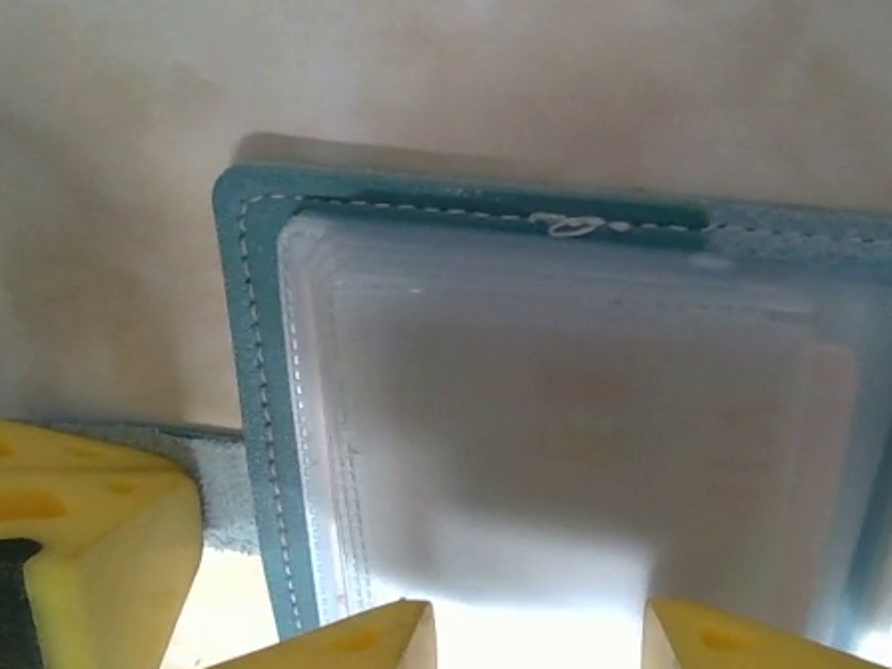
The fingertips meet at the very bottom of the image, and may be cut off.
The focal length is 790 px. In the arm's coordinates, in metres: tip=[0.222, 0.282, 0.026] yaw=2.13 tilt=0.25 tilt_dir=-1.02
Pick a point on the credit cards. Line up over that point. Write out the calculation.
Credit cards: pixel (665, 430)
Going straight down, the gripper lands at: (557, 585)
Offset right in the picture ≈ 0.012 m
Offset up in the picture ≈ 0.024 m
Picture right, in the arm's axes = (cos(yaw), sin(yaw)) = (cos(2.13), sin(2.13)) = (-0.531, 0.848)
Picture up, in the arm's axes = (-sin(yaw), cos(yaw)) = (-0.848, -0.531)
Move = offset right × picture right + offset up × picture up = 0.012 × (-0.531, 0.848) + 0.024 × (-0.848, -0.531) = (-0.027, -0.003) m
New position = tip + move = (0.222, 0.282) + (-0.027, -0.003) = (0.195, 0.279) m
Distance to move = √((-0.027)² + (-0.003)²) = 0.027 m
Lined up to begin with (within 0.02 m)? 0.027 ≥ 0.02, so no
